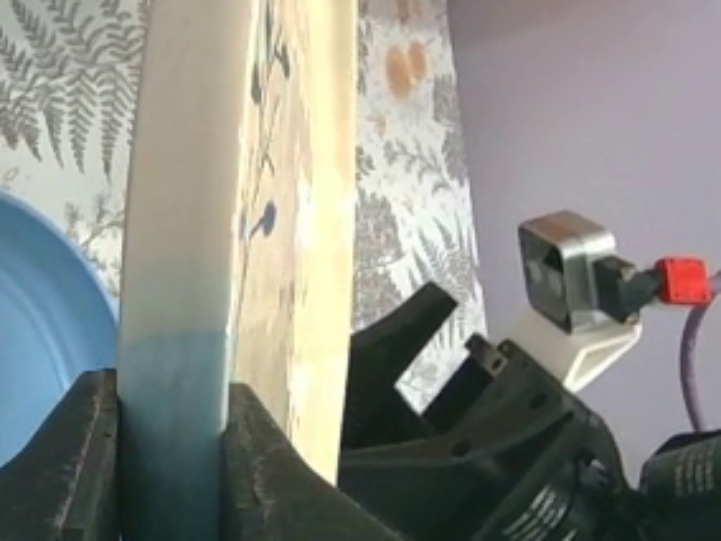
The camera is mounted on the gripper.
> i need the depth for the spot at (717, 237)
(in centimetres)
79.9 centimetres
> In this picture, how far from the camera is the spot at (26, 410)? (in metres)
0.362 metres
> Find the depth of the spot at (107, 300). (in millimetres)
371 millimetres
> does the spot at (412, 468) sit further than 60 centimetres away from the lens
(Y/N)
N
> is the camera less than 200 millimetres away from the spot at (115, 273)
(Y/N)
N
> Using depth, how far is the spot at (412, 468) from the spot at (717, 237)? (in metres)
0.505 metres
